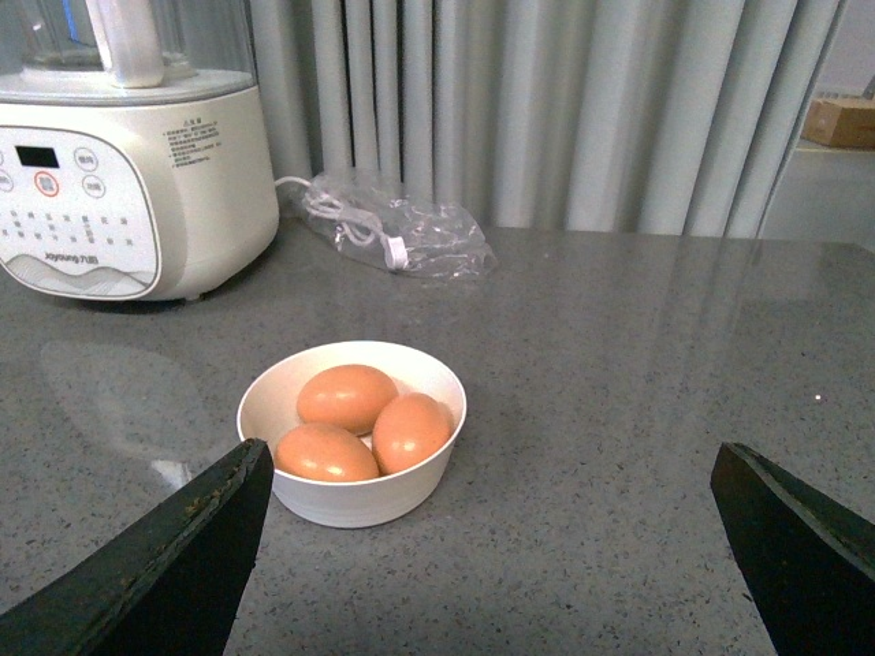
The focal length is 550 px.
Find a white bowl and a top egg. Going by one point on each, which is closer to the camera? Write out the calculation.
White bowl: at (360, 504), depth ≈ 25.1 cm
Top egg: at (347, 395), depth ≈ 30.5 cm
Compare the depths: 25.1 < 30.5
Closer: white bowl
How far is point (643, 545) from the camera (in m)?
0.27
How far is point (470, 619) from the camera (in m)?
0.23
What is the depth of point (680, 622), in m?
0.23
